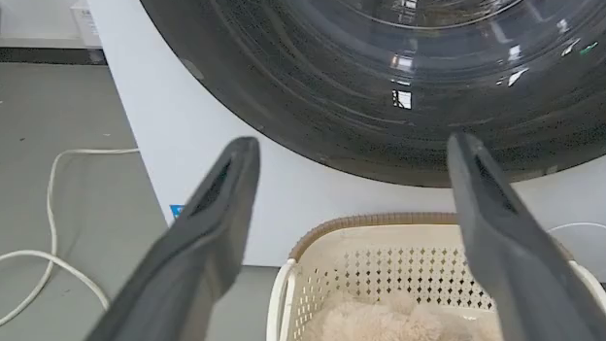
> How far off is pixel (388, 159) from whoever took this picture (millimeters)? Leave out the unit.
430
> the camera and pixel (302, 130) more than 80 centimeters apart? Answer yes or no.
No.
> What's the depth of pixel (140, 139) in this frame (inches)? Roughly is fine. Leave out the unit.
21
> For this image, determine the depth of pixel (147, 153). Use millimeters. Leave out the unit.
537
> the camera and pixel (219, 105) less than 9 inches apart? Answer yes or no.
No.
